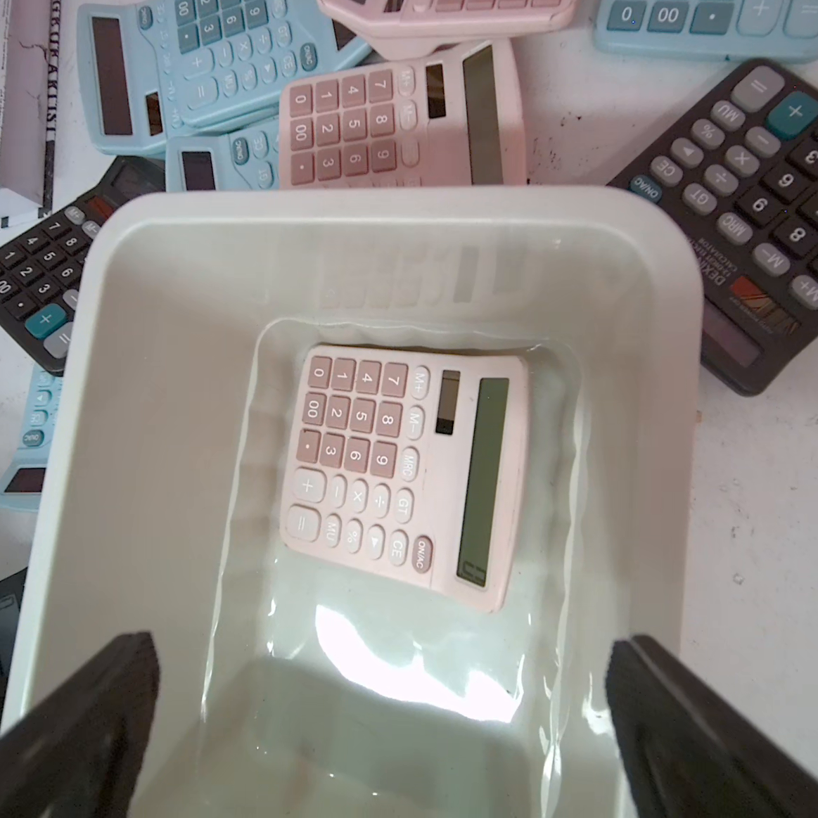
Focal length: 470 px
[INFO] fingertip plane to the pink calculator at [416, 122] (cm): 26.1
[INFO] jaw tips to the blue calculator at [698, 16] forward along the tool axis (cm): 25.8
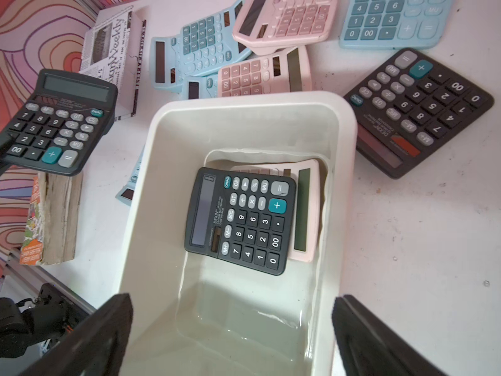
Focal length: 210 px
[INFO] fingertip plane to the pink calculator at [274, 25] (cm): 33.5
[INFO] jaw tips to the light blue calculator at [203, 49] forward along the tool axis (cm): 40.1
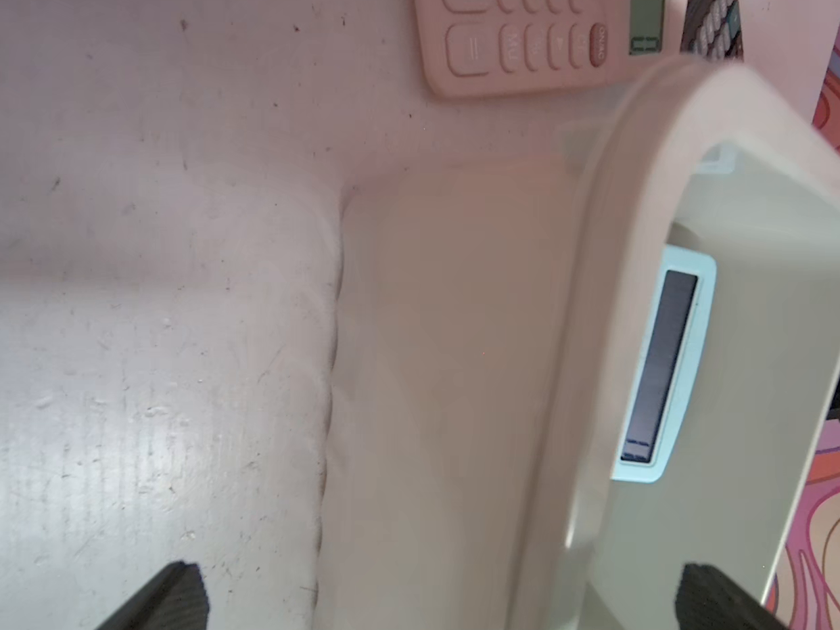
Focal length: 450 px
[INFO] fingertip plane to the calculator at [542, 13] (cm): 18.1
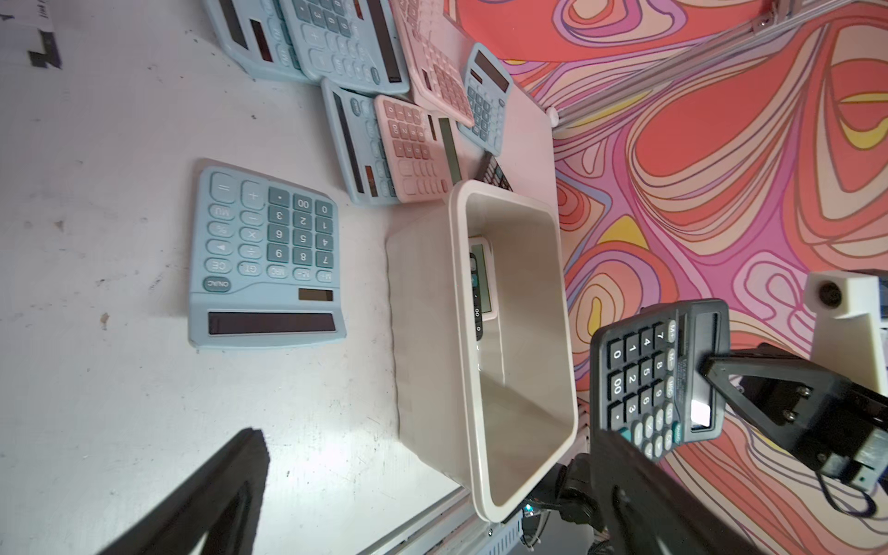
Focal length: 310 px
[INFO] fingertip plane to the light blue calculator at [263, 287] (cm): 16.7
